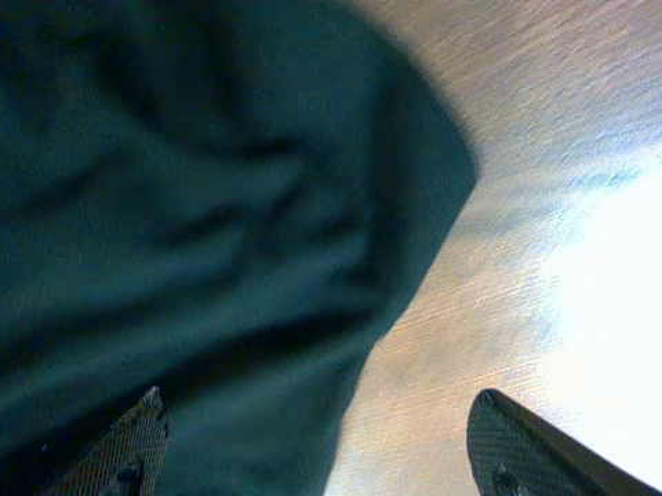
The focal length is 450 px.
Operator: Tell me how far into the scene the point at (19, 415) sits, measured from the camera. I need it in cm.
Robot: About 24.8 cm.
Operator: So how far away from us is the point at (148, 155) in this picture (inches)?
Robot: The point at (148, 155) sits about 8.0 in away.
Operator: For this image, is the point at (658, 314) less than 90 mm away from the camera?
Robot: no
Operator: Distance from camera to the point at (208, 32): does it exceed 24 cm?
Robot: no
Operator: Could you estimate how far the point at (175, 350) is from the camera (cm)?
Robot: That's 23.5 cm.
